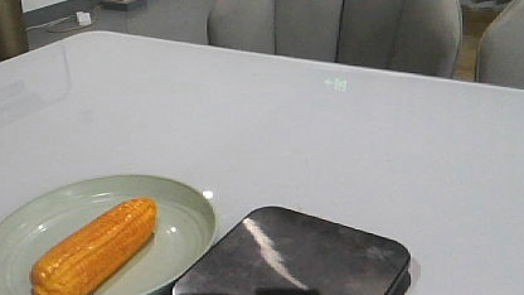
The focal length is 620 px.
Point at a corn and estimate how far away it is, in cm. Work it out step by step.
Position in the image: (77, 265)
Edge pixels: (78, 231), (112, 273)
Apparent span = sqrt((112 - 78)^2 + (273 - 231)^2) = 54 px
Physical span ≈ 4.3 cm
Distance = focal length * physical span / apparent span = 620 * 4.3 / 54 = 49.4 cm
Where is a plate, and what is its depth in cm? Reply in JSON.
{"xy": [30, 231], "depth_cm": 56.9}
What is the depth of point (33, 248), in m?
0.547
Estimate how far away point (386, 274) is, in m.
0.436
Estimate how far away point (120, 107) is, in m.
0.845
